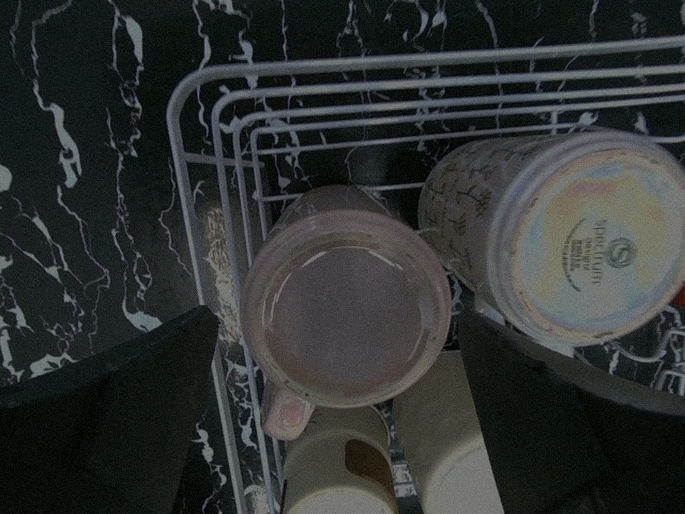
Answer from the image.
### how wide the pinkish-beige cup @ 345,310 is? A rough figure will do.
About 8 cm.

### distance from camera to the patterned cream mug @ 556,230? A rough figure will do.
About 16 cm.

